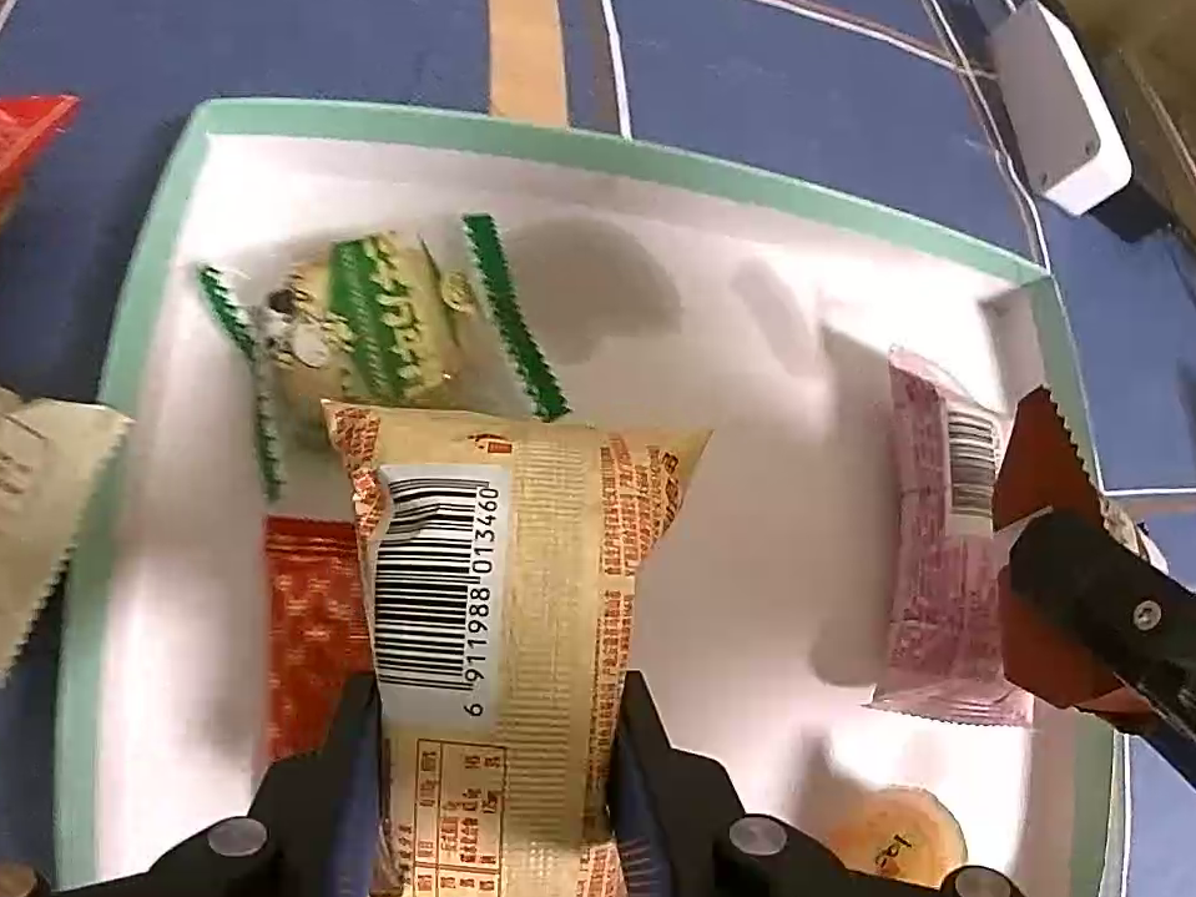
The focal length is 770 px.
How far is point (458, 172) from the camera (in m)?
0.204
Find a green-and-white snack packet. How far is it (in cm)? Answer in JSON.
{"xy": [389, 318], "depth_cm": 17.4}
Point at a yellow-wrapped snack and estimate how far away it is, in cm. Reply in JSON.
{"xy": [506, 538], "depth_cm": 10.5}
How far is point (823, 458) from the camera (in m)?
0.209
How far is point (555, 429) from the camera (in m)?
0.115
